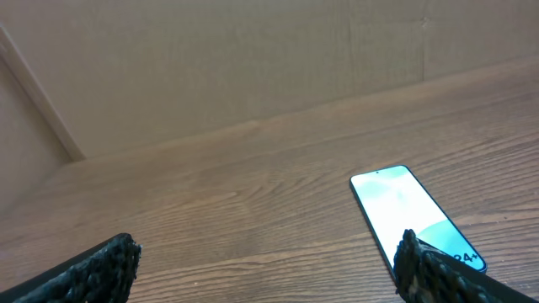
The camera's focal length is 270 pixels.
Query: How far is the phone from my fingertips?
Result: 9.9in
